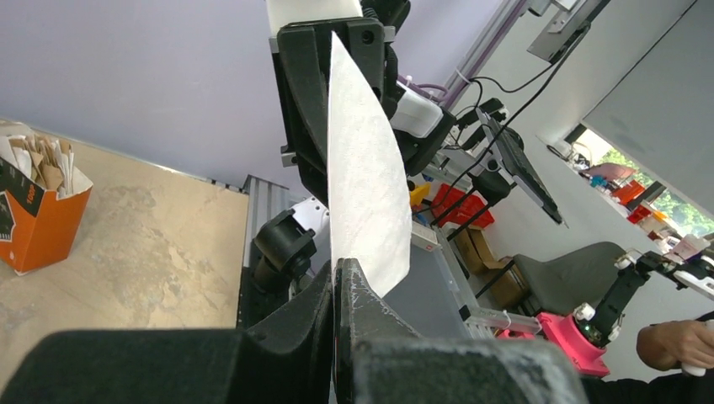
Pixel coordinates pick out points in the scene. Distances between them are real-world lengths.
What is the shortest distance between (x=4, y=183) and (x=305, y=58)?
43.3 cm

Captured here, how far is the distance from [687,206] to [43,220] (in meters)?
2.934

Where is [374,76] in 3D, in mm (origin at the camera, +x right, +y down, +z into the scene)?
(7, -78, 217)

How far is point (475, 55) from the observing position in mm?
706

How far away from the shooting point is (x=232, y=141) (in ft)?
2.514

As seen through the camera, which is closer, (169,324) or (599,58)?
(169,324)

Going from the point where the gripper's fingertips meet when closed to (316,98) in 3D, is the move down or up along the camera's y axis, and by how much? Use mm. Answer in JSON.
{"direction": "up", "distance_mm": 87}

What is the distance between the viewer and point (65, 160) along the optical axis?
0.432 meters

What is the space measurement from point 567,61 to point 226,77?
2.585 m

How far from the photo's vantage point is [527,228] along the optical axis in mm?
2737

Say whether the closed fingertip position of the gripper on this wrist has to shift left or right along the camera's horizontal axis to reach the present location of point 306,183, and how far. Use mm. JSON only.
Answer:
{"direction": "left", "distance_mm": 30}

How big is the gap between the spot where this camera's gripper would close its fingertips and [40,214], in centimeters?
44.2

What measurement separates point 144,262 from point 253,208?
249 mm

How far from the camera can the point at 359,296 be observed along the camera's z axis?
10.5 centimetres

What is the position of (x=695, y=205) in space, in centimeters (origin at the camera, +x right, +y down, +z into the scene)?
(198.9, 0.2, 214.1)

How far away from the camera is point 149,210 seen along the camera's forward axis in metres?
0.617

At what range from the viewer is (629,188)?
8.029 feet

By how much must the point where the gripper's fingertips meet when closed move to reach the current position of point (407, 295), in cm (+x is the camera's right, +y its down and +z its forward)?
(10.7, 17.2, 64.1)

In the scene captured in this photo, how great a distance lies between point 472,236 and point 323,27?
2.792 meters

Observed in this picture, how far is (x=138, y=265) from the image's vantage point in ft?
1.748

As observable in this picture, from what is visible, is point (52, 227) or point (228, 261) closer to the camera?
point (52, 227)

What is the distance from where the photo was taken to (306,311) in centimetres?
9.3

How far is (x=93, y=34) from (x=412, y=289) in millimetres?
762

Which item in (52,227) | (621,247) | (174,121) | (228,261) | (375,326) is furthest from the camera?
(621,247)

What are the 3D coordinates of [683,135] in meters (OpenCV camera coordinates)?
(2.039, -0.447, 2.275)

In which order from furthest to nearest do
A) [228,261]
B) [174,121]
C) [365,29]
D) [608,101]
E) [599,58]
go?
[608,101]
[599,58]
[174,121]
[228,261]
[365,29]
